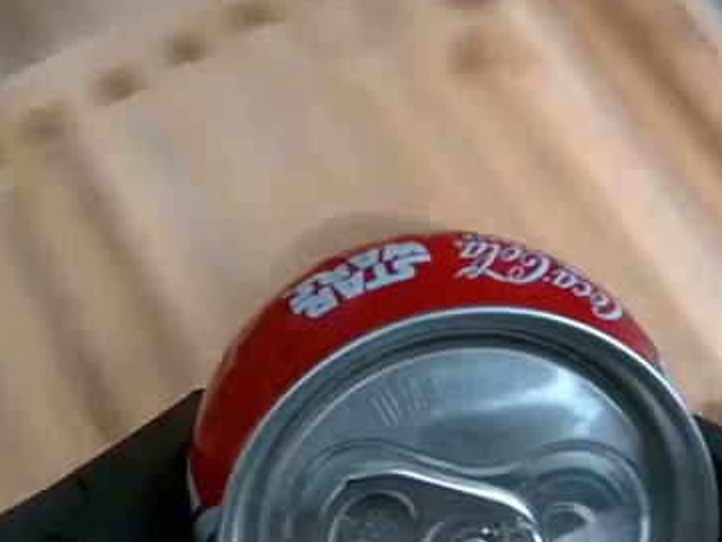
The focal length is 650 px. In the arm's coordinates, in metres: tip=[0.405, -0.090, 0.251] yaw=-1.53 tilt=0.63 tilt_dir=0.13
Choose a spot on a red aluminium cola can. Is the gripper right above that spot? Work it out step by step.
Red aluminium cola can: pixel (457, 477)
Going straight down, the gripper lands at: (441, 414)
Offset right in the image ≈ 0.000 m
Offset up in the image ≈ -0.011 m
Image right, in the arm's axes = (cos(yaw), sin(yaw)) = (cos(-1.53), sin(-1.53)) = (0.041, -0.999)
Image up, in the arm's axes = (-sin(yaw), cos(yaw)) = (0.999, 0.041)
Move = offset right × image right + offset up × image up = 0.000 × (0.041, -0.999) + (-0.011) × (0.999, 0.041) = (-0.011, 0.000) m
New position = tip + move = (0.405, -0.090) + (-0.011, 0.000) = (0.394, -0.090) m
Length of the move = √((-0.011)² + 0.000²) = 0.011 m
Lined up (within 0.02 m)? 0.011 < 0.02, so yes
